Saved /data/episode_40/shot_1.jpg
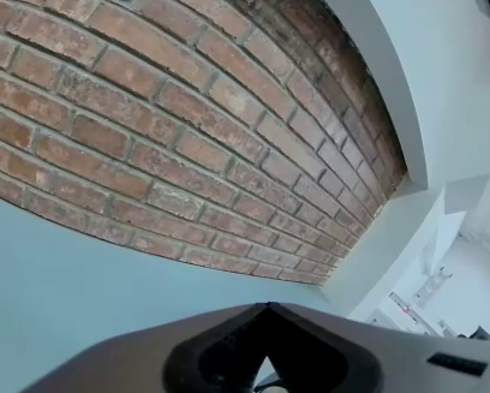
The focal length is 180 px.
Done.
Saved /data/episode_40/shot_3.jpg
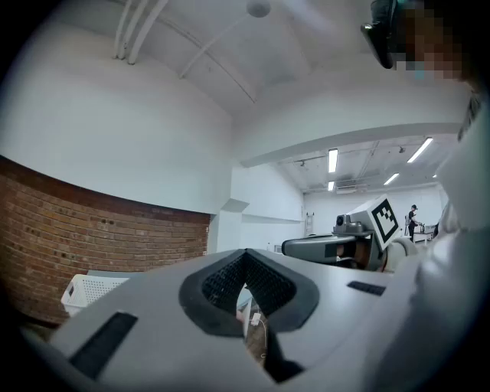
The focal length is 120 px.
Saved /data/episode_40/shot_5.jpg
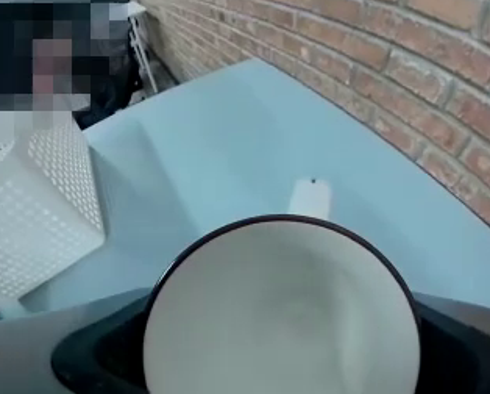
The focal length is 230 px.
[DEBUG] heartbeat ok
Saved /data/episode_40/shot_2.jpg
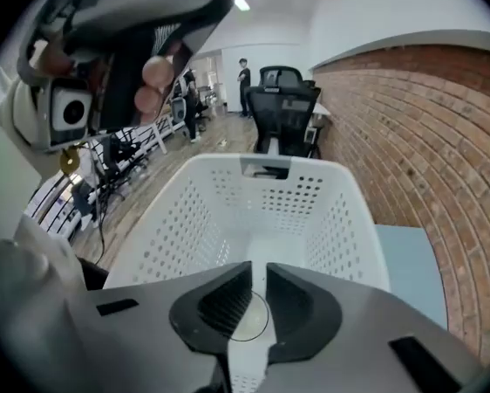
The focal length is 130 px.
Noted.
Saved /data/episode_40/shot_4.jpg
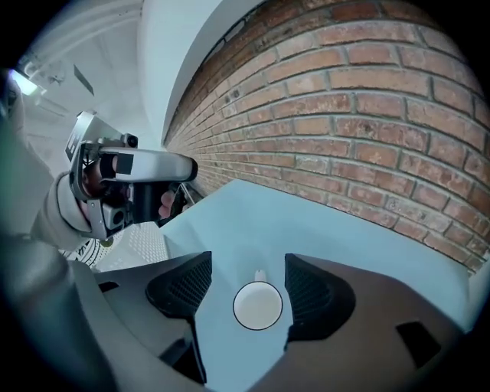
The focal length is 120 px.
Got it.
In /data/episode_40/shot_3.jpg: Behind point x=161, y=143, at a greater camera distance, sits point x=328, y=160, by 1527 millimetres.
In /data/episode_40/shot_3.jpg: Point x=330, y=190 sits 4656 millimetres from the camera.
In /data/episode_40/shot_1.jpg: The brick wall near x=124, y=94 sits 263 millimetres from the camera.
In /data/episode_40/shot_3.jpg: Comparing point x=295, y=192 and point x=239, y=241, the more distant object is point x=295, y=192.
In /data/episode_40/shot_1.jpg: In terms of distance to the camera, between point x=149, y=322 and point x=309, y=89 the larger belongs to point x=309, y=89.
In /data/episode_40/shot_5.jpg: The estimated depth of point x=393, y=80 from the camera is 319 millimetres.
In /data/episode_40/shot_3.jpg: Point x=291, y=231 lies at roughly 4328 millimetres from the camera.
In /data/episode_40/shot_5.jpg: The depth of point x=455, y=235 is 285 millimetres.
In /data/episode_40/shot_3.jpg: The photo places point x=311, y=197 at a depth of 6041 millimetres.
